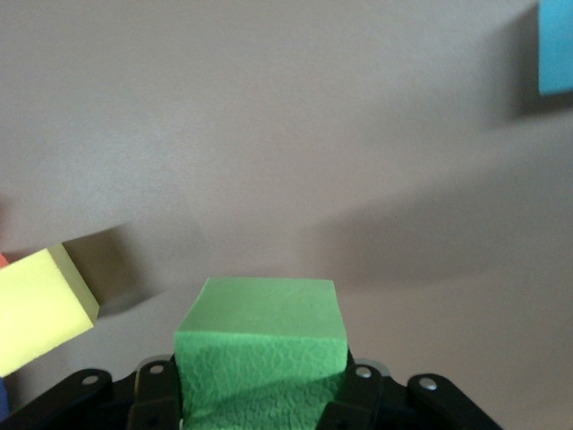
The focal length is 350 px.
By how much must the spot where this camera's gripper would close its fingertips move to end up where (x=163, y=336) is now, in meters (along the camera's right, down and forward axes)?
(-0.099, 0.040, 0.135)

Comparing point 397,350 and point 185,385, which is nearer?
point 185,385

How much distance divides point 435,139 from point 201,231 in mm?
188

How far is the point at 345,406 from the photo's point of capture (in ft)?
0.297

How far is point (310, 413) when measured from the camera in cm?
11.7

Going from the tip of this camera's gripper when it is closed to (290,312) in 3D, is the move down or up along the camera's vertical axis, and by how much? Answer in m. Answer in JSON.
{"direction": "up", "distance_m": 0.027}

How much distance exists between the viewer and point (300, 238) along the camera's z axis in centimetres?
27.1

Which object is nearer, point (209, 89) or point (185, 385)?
point (185, 385)

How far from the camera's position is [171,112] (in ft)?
0.835

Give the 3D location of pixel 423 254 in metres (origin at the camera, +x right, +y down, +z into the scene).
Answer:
(0.103, 0.028, 0.267)

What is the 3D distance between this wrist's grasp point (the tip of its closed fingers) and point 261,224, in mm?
121

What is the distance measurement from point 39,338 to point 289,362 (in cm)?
20.7

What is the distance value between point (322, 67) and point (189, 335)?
0.199 metres

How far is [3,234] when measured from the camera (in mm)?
287

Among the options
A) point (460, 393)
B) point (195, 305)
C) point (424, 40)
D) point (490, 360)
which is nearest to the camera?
point (460, 393)

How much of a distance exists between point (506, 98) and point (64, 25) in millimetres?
314

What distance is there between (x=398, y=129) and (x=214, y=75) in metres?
0.137

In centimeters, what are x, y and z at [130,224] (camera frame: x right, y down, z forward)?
(-12.8, 0.4, 27.7)

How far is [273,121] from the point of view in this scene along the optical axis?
0.251 m

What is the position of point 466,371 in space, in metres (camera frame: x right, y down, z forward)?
(0.147, 0.127, 0.287)

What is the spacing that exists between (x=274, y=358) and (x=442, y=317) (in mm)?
211

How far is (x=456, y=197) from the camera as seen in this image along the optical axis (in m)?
0.255

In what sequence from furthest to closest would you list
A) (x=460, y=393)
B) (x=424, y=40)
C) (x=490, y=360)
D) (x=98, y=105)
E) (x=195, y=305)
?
(x=490, y=360) → (x=98, y=105) → (x=424, y=40) → (x=195, y=305) → (x=460, y=393)

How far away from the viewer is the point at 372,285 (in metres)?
0.276

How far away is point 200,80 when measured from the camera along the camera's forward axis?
0.813 ft

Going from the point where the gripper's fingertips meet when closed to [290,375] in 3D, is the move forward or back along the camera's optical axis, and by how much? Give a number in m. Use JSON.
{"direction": "back", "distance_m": 0.050}
